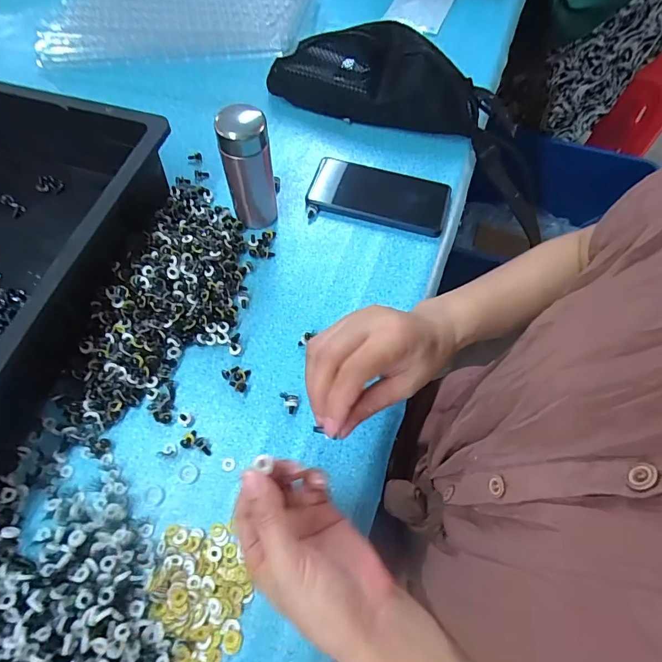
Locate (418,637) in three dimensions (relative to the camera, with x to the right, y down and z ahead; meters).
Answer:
(0.052, 0.183, 0.243)

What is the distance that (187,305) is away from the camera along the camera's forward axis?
0.413 metres

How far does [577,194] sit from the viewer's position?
4.561 ft

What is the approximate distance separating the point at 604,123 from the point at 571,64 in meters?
0.265

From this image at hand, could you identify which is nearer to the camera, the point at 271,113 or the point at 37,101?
the point at 37,101

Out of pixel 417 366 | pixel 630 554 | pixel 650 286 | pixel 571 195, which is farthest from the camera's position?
pixel 571 195

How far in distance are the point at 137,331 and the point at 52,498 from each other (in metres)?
0.161

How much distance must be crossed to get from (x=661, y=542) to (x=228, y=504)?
0.974ft

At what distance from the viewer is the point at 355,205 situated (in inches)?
19.27

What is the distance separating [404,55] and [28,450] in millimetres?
613

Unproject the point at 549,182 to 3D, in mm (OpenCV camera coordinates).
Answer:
(724, -492, 1380)

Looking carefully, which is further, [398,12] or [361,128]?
[398,12]

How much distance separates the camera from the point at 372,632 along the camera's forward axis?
9.02 inches

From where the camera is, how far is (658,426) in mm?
183

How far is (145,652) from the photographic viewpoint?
29.7 centimetres

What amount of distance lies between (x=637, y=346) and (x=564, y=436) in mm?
56

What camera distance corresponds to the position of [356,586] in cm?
24.0

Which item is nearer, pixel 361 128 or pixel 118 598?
pixel 118 598

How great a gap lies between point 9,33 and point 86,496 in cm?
71.9

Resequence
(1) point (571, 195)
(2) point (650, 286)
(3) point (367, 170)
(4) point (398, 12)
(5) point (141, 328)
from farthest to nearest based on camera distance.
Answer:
1. (1) point (571, 195)
2. (4) point (398, 12)
3. (3) point (367, 170)
4. (5) point (141, 328)
5. (2) point (650, 286)

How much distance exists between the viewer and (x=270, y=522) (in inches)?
9.22

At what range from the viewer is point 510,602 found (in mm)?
213

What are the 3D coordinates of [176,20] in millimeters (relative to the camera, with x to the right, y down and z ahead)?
(-209, -420, 553)
